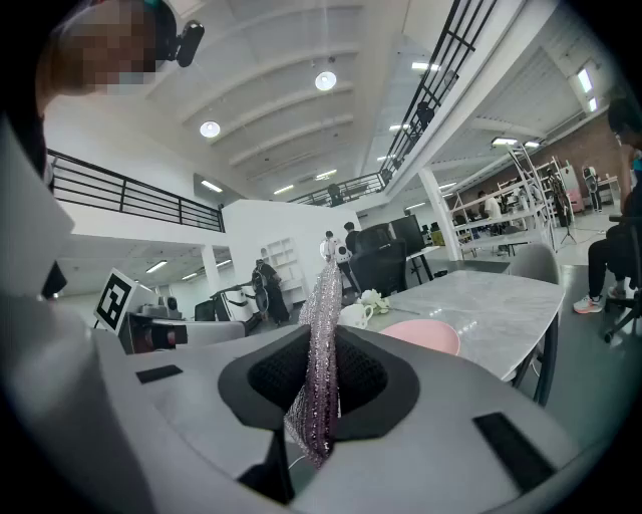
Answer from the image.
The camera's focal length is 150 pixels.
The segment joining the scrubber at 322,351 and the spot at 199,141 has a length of 616.8 cm.
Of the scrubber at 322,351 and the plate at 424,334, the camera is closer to the scrubber.
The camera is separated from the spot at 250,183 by 555.6 cm.
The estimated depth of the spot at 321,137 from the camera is 450.6 cm.
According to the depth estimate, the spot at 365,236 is 108.5 cm from the camera.
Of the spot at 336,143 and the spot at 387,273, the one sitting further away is the spot at 336,143.
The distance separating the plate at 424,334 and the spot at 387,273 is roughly 76.4 cm.
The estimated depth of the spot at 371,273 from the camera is 107.8 cm.
